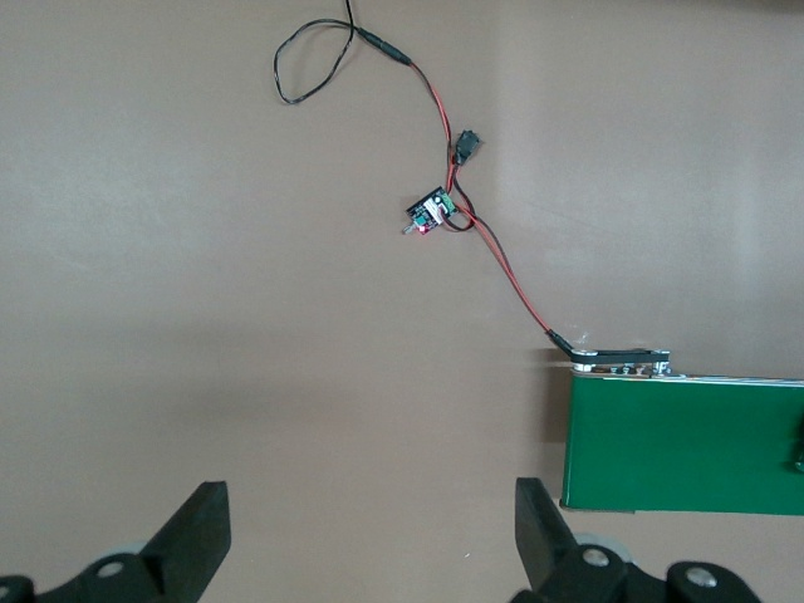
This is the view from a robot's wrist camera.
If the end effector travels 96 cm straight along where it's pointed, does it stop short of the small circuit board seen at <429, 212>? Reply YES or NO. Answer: NO
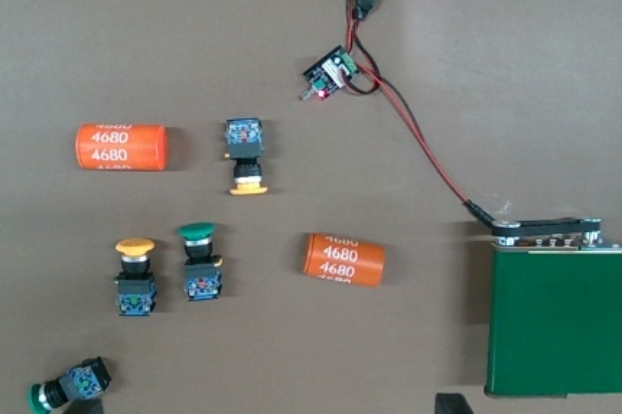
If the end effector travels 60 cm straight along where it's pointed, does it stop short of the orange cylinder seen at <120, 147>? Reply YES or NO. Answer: NO
